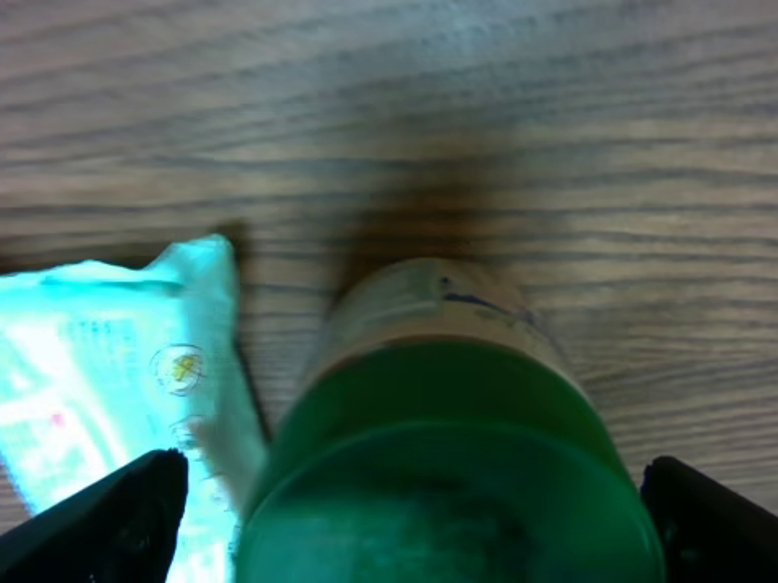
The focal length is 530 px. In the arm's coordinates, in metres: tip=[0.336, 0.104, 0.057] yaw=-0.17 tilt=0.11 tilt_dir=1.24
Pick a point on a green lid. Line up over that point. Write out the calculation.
Green lid: pixel (444, 476)
Spot straight below the gripper: (413, 340)
Gap right in the picture ≈ 0.003 m
Gap up in the picture ≈ 0.019 m (measured parallel to the ground, though from here the point appears below the landing spot)
Picture right, in the arm's axes = (cos(yaw), sin(yaw)) = (cos(-0.17), sin(-0.17)) = (0.986, -0.169)
Picture up, in the arm's axes = (-sin(yaw), cos(yaw)) = (0.169, 0.986)
Move = gap right × picture right + gap up × picture up = 0.003 × (0.986, -0.169) + 0.019 × (0.169, 0.986) = (0.006, 0.018) m
Target = tip + move = (0.336, 0.104) + (0.006, 0.018) = (0.342, 0.122) m
Length of the move = √(0.006² + 0.018²) = 0.019 m
Lined up before the move (within 0.02 m)? 0.019 < 0.02, so yes
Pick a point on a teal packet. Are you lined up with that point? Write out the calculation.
Teal packet: pixel (91, 340)
Spot straight below the gripper: (413, 340)
Gap right in the picture ≈ -0.079 m
Gap up in the picture ≈ 0.011 m
Picture right, in the arm's axes = (cos(yaw), sin(yaw)) = (cos(-0.17), sin(-0.17)) = (0.986, -0.169)
Picture up, in the arm's axes = (-sin(yaw), cos(yaw)) = (0.169, 0.986)
Move = gap right × picture right + gap up × picture up = -0.079 × (0.986, -0.169) + 0.011 × (0.169, 0.986) = (-0.076, 0.024) m
Target = tip + move = (0.336, 0.104) + (-0.076, 0.024) = (0.260, 0.128) m
Length of the move = √((-0.076)² + 0.024²) = 0.080 m
Lined up (within 0.02 m)? 0.080 ≥ 0.02, so no
